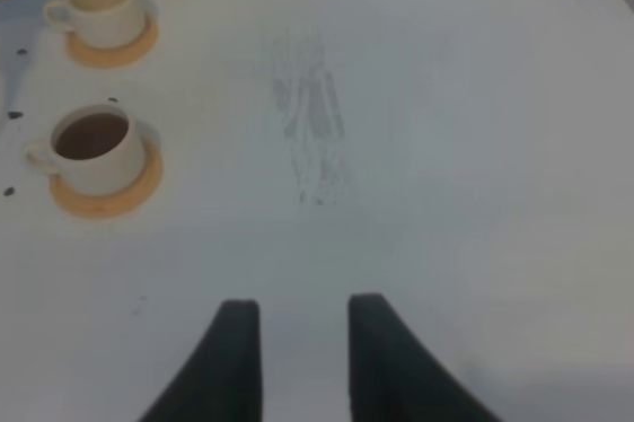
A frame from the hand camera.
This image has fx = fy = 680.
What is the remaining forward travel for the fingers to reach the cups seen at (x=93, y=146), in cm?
29.6

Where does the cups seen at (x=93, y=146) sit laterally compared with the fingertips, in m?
0.114 to the left

